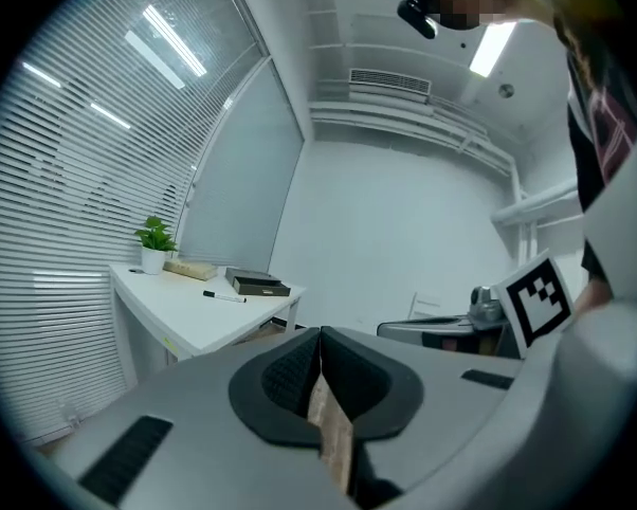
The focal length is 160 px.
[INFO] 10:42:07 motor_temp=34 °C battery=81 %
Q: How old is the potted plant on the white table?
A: Can't tell from the photo.
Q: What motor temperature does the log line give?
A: 34 °C
Q: If I'm looking through this camera, how far away is the point near (184, 316)? I need it in millimetres. Roughly is fine. Leave out the unit.
A: 290
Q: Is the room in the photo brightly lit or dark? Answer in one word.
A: Bright
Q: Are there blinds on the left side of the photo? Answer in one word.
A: Yes
